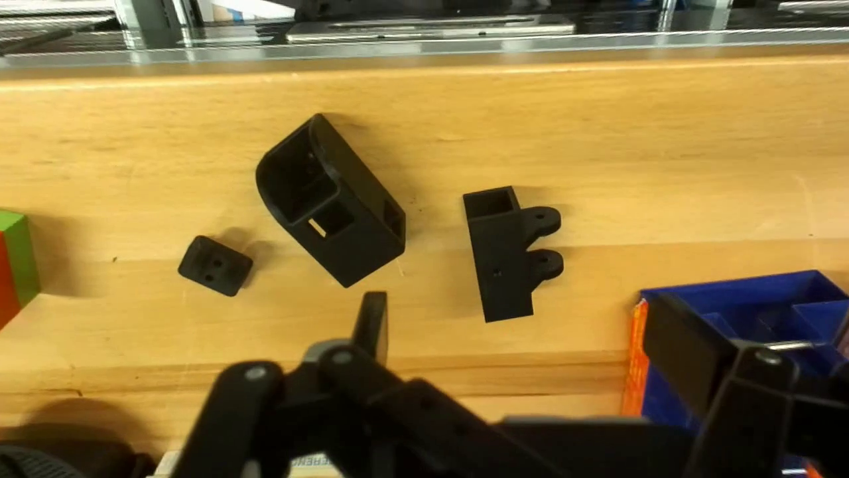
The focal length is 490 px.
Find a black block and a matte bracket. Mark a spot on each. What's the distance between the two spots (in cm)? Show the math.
Black block: at (215, 267), depth: about 31.0 cm
Matte bracket: at (499, 256), depth: about 29.2 cm
Gap across the image: about 17.8 cm
Depth gap = 31.0 - 29.2 = 1.8 cm
Distance = sqrt(gap across the image^2 + depth gap^2) = sqrt(17.8^2 + 1.8^2) = 17.9 cm
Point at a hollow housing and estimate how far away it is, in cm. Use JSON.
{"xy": [362, 229], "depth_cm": 26.2}
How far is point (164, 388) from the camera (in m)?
0.39
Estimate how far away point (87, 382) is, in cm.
37.9
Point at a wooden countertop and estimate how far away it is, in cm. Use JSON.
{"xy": [697, 159], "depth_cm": 29.6}
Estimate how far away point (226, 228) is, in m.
0.31
